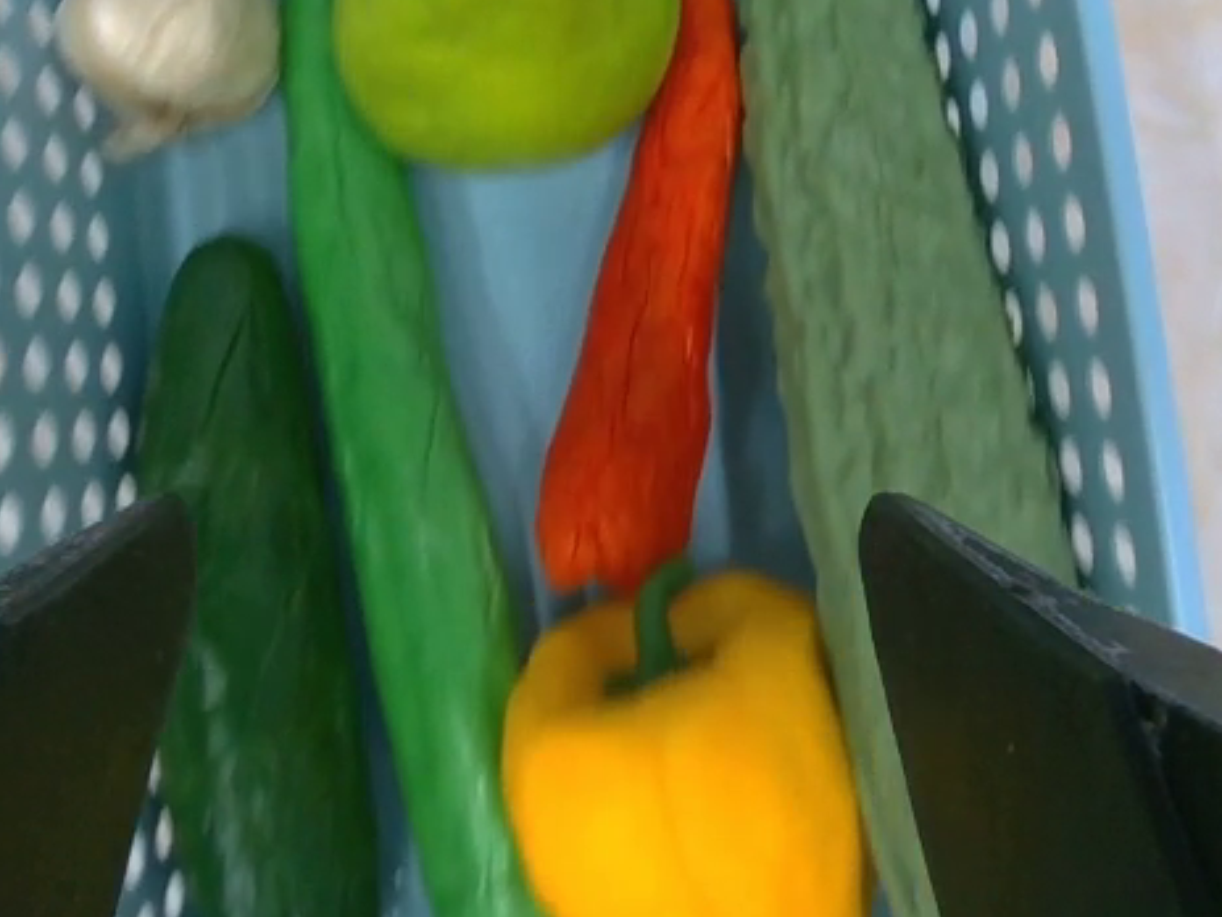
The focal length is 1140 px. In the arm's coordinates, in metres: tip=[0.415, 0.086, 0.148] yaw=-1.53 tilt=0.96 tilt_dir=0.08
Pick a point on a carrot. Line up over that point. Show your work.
Carrot: at (628, 444)
Spot straight below the gripper: (557, 498)
Error right in the image ≈ 0.014 m
Error up in the image ≈ 0.011 m
Image right, in the arm's axes = (cos(yaw), sin(yaw)) = (cos(-1.53), sin(-1.53)) = (0.041, -0.999)
Image up, in the arm's axes = (-sin(yaw), cos(yaw)) = (0.999, 0.041)
Move = error right · image right + error up · image up = 0.014 · (0.041, -0.999) + 0.011 · (0.999, 0.041) = (0.012, -0.014) m
Goal = tip + move = (0.415, 0.086) + (0.012, -0.014) = (0.427, 0.072) m
Distance to move = √(0.012² + (-0.014)²) = 0.018 m
Lined up to begin with (within 0.02 m)? 0.018 < 0.02, so yes
